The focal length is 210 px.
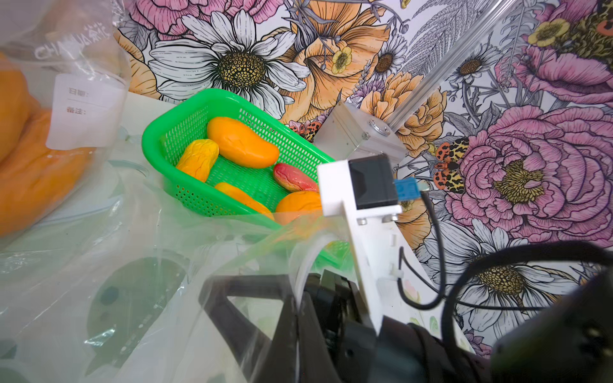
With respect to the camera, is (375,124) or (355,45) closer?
(355,45)

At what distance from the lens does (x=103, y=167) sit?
0.320 meters

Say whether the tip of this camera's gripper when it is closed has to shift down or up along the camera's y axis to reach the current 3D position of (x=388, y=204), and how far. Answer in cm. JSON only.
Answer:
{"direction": "up", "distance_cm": 4.0}

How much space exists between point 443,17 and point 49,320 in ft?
2.961

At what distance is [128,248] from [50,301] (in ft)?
0.249

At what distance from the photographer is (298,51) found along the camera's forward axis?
19.74 inches

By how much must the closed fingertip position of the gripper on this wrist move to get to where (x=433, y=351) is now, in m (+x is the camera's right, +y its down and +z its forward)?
(0.071, 0.033, 0.019)

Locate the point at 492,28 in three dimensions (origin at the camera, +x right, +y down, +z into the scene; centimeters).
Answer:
(54.4, -41.4, 60.5)

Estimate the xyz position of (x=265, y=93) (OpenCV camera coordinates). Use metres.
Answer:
(-0.090, -0.219, 0.551)

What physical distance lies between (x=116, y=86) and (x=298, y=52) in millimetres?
387

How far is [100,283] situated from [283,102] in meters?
0.505

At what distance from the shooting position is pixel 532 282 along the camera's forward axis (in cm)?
51.5

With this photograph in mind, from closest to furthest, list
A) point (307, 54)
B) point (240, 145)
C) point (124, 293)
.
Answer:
1. point (124, 293)
2. point (240, 145)
3. point (307, 54)

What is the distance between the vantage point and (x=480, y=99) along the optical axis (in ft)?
2.032

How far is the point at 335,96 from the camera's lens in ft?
2.091

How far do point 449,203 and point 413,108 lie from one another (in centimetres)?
32.8

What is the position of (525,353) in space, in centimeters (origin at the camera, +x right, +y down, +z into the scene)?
(8.9, 6.2, 8.5)

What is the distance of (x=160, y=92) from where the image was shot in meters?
0.461

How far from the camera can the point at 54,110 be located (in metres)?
0.193

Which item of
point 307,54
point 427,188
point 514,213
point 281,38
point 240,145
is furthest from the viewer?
point 427,188

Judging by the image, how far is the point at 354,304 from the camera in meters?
0.121

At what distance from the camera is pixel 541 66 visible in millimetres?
526

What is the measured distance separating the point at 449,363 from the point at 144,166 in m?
0.430

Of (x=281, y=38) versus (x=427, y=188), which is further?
(x=427, y=188)

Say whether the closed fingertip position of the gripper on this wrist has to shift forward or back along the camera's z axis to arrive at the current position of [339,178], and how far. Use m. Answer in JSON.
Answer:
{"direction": "forward", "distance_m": 0.039}

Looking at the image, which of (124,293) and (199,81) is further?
(199,81)

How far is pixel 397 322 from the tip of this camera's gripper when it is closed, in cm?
7.1
